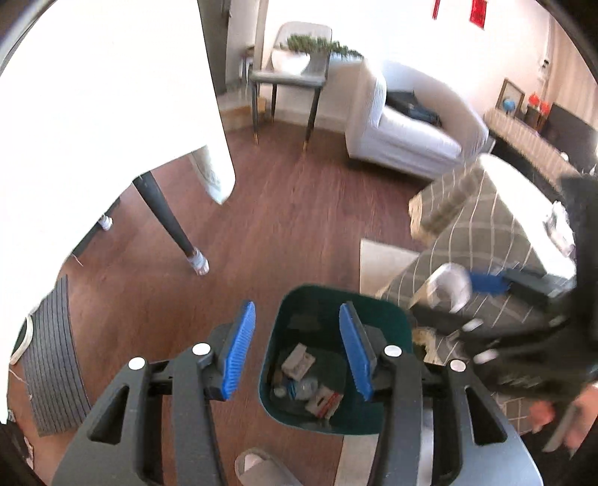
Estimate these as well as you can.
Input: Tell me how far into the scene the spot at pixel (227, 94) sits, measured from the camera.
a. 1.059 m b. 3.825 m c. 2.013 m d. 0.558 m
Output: c
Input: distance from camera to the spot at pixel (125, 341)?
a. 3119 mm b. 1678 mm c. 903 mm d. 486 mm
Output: d
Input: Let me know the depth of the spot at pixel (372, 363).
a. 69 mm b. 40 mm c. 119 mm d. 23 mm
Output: a
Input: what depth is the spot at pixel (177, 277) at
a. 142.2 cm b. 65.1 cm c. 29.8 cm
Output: b
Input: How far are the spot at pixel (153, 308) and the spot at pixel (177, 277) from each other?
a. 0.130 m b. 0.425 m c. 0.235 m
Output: a
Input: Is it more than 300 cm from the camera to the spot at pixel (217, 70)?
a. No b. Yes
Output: a
